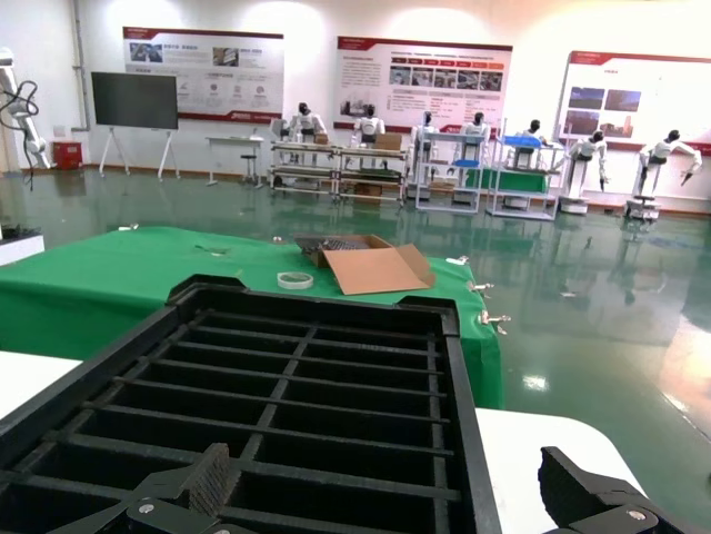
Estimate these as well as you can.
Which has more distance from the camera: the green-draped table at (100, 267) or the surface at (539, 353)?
surface at (539, 353)
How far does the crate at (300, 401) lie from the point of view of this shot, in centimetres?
39.8
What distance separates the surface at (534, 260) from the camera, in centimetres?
411.7
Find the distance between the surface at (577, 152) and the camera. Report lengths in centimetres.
562.4
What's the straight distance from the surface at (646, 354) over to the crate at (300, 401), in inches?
111.3
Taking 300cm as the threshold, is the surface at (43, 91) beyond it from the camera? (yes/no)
Yes.
